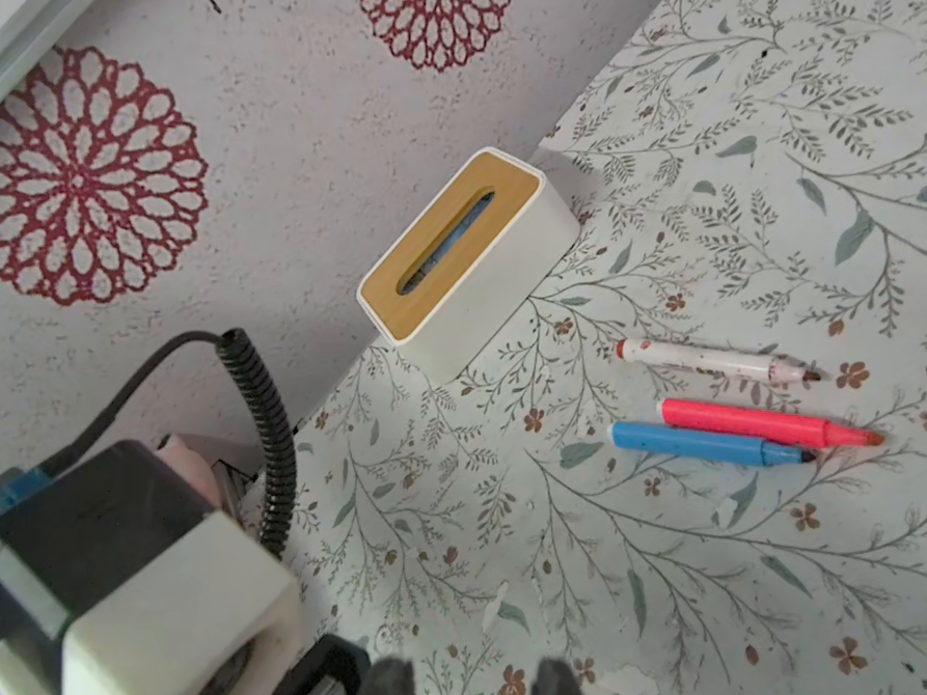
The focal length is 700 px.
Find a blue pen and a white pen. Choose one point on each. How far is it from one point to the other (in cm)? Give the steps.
Blue pen: pixel (718, 447), depth ≈ 39.0 cm
White pen: pixel (781, 369), depth ≈ 39.1 cm
Difference across the image ≈ 5.4 cm
Depth difference = 39.1 - 39.0 = 0.1 cm
Straight-line distance = sqrt(difference across the image^2 + depth difference^2) = sqrt(5.4^2 + 0.1^2) = 5.4 cm
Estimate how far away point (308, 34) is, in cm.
64.0
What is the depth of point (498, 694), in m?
0.401
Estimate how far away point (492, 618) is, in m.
0.432
